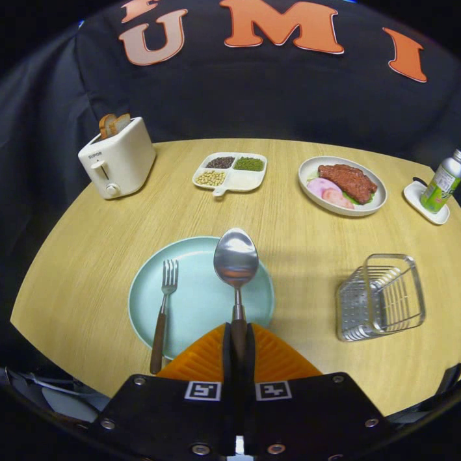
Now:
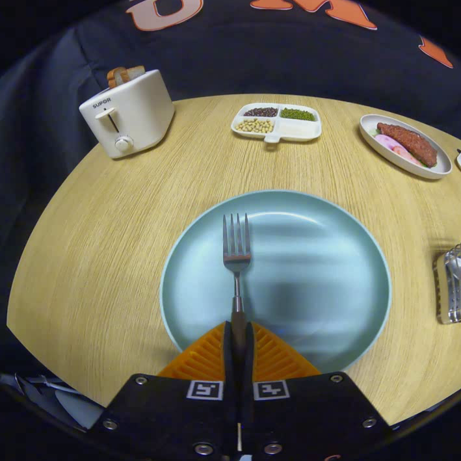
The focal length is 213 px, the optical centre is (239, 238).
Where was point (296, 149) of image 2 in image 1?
[238, 199]
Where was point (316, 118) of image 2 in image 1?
[263, 167]
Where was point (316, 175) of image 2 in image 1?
[247, 221]
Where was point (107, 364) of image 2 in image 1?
[90, 353]
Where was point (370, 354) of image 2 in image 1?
hidden
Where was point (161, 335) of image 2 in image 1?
[128, 327]
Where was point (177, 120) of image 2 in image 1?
[157, 165]
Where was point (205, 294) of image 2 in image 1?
[156, 302]
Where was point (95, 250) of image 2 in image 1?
[90, 270]
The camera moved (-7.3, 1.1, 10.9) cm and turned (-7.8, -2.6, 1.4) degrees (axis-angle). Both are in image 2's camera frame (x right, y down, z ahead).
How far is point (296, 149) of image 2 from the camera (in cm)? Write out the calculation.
In image 1: (238, 199)
Lens distortion: too large to triangulate
Estimated depth ≈ 29.3 cm
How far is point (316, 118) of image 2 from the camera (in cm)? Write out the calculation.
In image 1: (263, 167)
Lens distortion: too large to triangulate
Estimated depth ≈ 32.0 cm
